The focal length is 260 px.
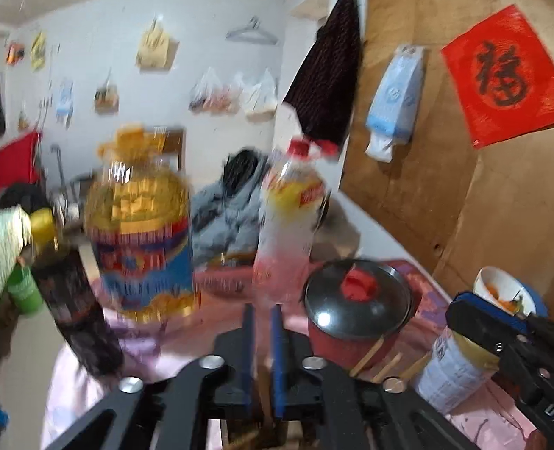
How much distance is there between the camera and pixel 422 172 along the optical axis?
712mm

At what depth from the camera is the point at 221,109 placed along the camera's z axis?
209.3cm

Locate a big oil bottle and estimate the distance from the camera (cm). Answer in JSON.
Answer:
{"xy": [139, 229], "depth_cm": 30.2}

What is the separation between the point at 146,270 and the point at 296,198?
0.238 meters

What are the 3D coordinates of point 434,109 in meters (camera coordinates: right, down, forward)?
(0.474, -0.356, 0.624)

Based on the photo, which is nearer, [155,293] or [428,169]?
[155,293]

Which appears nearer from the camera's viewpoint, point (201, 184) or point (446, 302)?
point (446, 302)

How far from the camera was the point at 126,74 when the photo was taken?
1.677m

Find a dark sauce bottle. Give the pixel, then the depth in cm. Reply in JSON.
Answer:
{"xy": [71, 297], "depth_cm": 23.1}

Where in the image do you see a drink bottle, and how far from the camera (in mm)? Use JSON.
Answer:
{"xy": [292, 221], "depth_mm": 388}

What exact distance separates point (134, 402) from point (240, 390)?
33 millimetres

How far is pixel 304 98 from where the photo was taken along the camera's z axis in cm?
103.9

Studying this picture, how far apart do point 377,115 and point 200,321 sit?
79.7 centimetres

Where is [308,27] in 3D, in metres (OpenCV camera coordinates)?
(0.261, -1.512, 1.562)

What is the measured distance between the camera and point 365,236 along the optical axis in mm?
1026

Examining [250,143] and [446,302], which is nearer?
[446,302]

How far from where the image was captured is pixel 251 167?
3.591ft

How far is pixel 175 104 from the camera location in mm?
1955

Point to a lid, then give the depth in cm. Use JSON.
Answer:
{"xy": [355, 297], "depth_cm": 34.7}

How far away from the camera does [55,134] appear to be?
1.658 metres

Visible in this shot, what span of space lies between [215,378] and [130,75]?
7.960 feet
